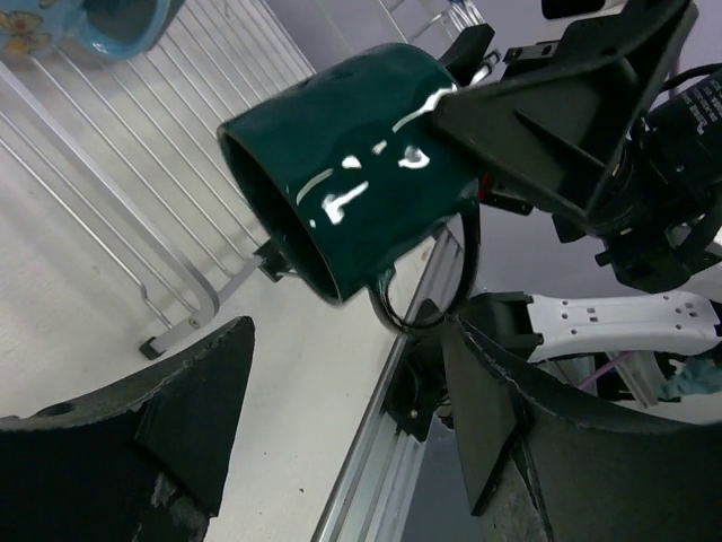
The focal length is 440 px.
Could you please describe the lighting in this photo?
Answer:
Fairly dim, with bright reflections
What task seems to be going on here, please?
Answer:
Robot handling a mug near a rack
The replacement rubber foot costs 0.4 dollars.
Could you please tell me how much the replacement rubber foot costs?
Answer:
The replacement rubber foot costs 0.4 dollars.
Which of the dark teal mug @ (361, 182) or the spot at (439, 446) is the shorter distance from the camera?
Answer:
dark teal mug @ (361, 182)
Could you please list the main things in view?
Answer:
Dark green mug, light blue mug, wire rack, robot arms, black grippers, white surface
